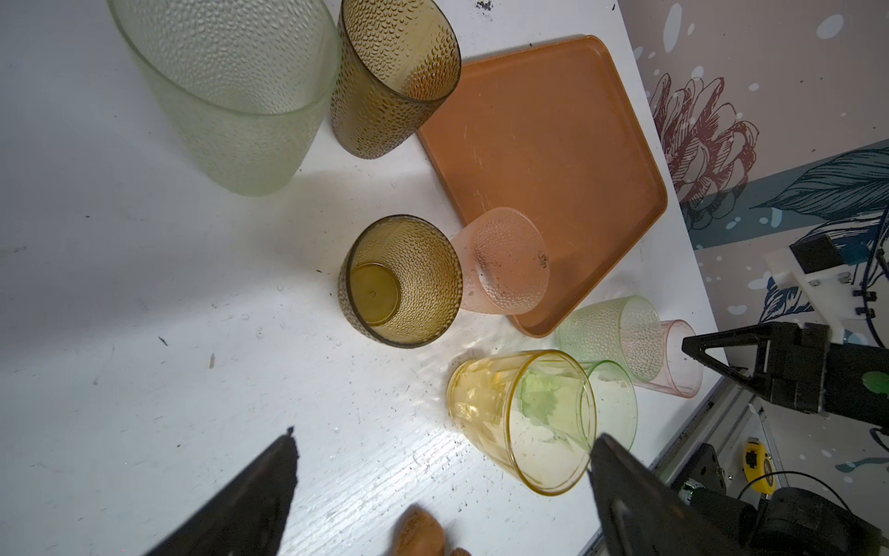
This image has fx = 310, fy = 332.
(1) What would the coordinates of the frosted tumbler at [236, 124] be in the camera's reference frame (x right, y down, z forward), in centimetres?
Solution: [-8.2, -5.5, 12.4]
